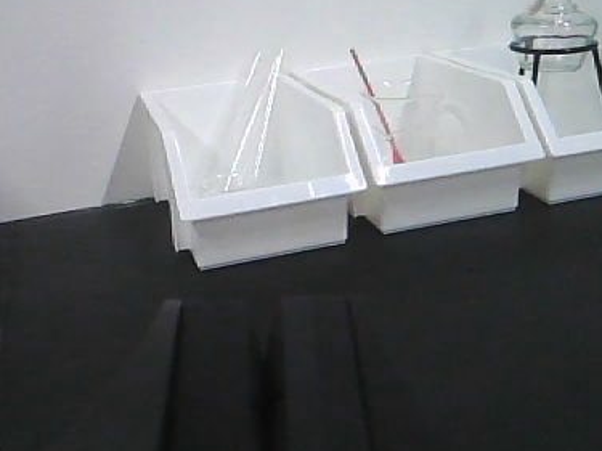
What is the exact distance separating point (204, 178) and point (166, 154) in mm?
166

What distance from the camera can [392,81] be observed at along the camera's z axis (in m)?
0.849

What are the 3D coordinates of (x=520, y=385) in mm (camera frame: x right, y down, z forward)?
(123, 89, 466)

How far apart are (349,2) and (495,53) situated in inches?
7.04

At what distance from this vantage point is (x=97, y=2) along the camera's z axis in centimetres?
73.9

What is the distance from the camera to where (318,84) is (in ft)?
2.678

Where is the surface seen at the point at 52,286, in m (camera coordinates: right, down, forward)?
(-0.198, 0.048, 0.630)

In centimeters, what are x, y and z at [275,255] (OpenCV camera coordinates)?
(-2.1, 2.5, 65.4)

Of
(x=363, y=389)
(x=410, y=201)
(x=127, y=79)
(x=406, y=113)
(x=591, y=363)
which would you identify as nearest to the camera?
(x=363, y=389)

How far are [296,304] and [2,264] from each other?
2.054 feet

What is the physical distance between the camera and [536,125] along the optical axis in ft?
2.251

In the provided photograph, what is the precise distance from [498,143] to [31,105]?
440mm

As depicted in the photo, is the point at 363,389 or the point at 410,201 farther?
the point at 410,201

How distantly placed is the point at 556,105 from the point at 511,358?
43.4 centimetres

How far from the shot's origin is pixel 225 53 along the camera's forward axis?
2.607 ft

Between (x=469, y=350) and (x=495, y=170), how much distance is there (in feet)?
0.742

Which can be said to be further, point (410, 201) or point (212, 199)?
point (410, 201)

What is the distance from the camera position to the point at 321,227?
65.5 centimetres

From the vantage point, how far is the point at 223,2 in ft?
2.547

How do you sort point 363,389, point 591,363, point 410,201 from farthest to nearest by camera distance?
1. point 410,201
2. point 591,363
3. point 363,389

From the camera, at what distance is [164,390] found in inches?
3.68

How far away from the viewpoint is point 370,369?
9.9cm

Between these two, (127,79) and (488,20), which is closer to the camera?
(127,79)
